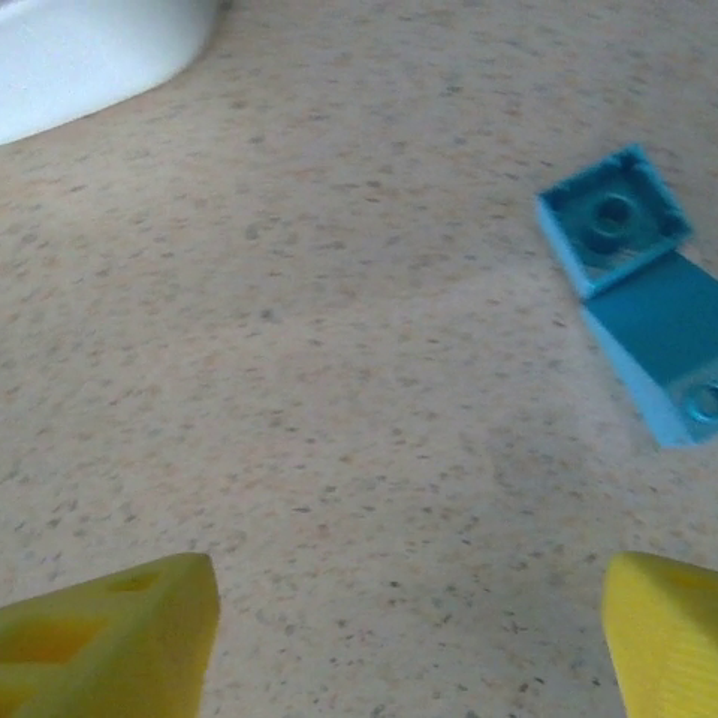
Swiping the light blue brick @ [702, 359] away from the gripper: right or left, from the camera's view? -> right
From the camera's view, to sweep the light blue brick @ [702, 359] away from the gripper, do you sweep to the right? -> yes
